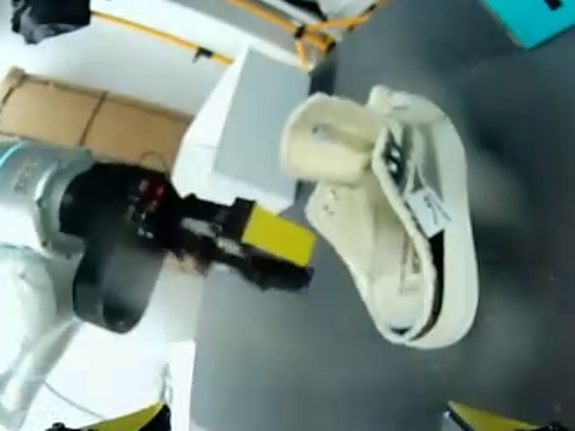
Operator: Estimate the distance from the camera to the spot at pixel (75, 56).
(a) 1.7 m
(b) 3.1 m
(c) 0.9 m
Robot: (a) 1.7 m
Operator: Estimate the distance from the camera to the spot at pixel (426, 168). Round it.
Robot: 0.3 m.
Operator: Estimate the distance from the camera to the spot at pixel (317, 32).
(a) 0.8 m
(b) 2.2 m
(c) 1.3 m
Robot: (b) 2.2 m
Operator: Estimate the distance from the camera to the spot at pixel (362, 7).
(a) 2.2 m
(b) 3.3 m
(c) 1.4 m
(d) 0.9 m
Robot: (a) 2.2 m
